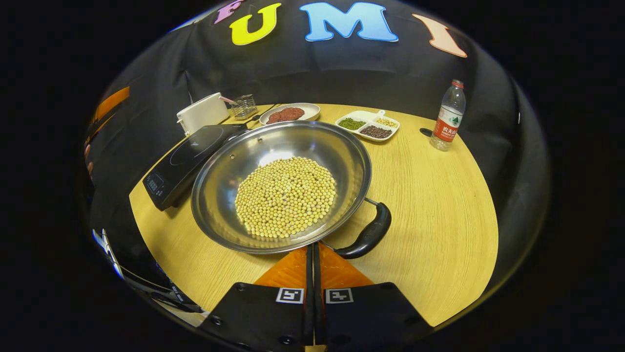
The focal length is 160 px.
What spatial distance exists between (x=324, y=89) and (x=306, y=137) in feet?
1.403

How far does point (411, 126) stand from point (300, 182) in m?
0.415

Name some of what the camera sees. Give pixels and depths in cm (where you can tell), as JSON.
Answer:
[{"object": "wire holder", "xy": [244, 105]}, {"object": "white toaster", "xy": [202, 113], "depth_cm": 48.9}, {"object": "water bottle", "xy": [447, 117]}, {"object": "wide steel pot", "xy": [229, 161], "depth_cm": 26.4}, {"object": "black induction cooktop", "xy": [188, 156], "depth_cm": 32.0}]

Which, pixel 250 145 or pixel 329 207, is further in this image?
pixel 250 145

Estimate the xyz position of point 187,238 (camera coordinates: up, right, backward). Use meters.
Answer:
(-0.126, -0.239, -0.204)

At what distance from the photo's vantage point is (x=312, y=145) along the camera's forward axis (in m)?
0.284

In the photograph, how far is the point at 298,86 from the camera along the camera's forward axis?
0.575 meters

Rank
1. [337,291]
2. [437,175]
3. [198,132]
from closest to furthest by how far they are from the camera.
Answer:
[337,291]
[437,175]
[198,132]

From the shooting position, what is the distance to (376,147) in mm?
335

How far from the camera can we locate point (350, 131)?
0.369m

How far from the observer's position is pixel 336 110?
0.525 m

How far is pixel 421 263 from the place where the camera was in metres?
0.145

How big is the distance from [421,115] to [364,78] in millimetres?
272

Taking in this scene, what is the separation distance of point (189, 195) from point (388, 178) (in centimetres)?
43.2

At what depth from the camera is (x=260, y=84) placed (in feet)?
2.002

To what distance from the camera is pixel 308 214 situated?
0.214 m

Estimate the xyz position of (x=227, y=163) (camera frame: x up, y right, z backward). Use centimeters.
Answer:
(3.5, -16.1, -26.0)

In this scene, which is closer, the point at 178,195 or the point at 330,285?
the point at 330,285
